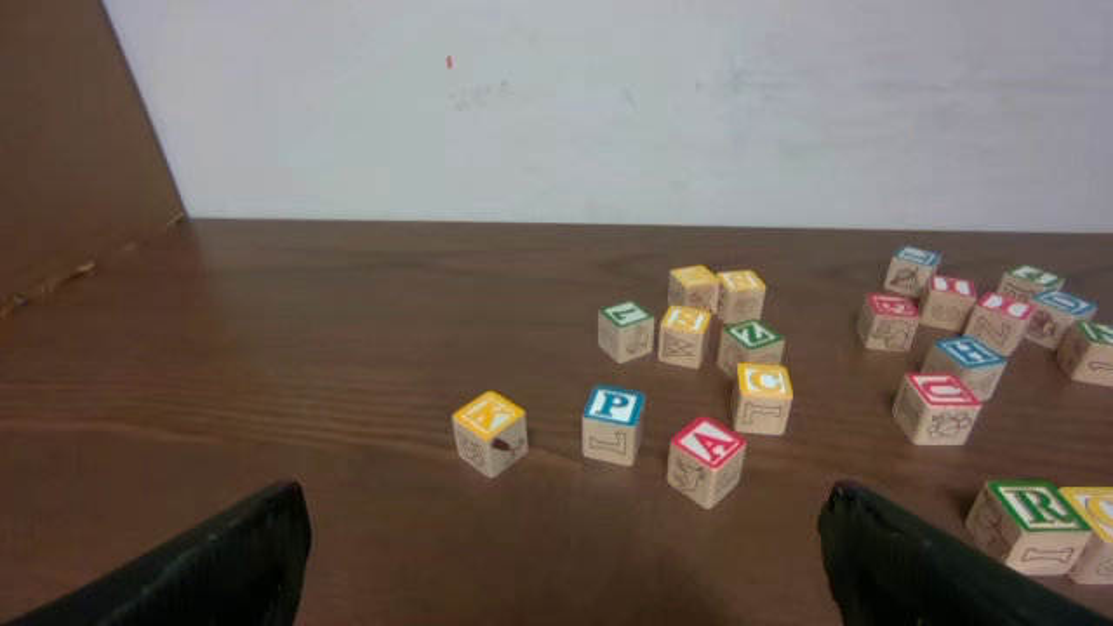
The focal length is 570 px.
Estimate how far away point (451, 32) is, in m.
0.536
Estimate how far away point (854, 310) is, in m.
0.452
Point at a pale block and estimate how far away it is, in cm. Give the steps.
Position in the image: (623, 319)
Opposite edges: (626, 303), (626, 360)
Size in pixels = 360 - 303 = 57 px
Physical size ≈ 4.1 cm
Depth = focal length × physical size / size in pixels = 570 × 4.1 / 57 = 41.0 cm
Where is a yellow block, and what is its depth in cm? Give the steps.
Position in the image: (489, 414)
Opposite edges: (469, 428), (509, 400)
Size in pixels = √((509 - 469)² + (428 - 400)²) = 49 px
Physical size ≈ 2.8 cm
Depth = focal length × physical size / size in pixels = 570 × 2.8 / 49 = 32.6 cm
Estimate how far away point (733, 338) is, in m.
0.371
